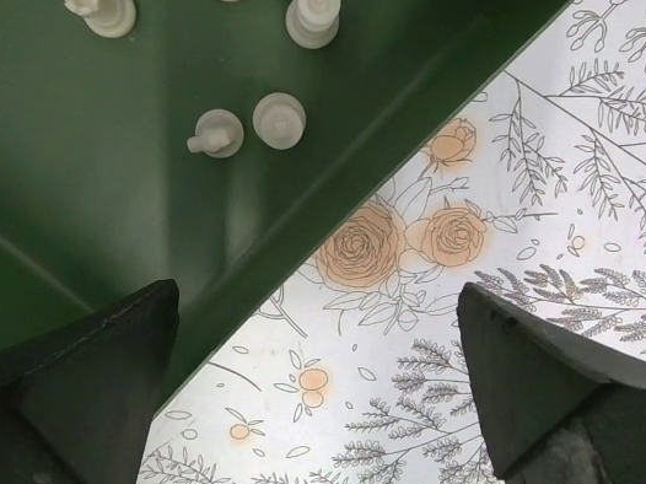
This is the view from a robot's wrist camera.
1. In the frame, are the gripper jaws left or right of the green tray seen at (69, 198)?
right
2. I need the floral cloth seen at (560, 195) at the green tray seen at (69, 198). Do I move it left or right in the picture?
left
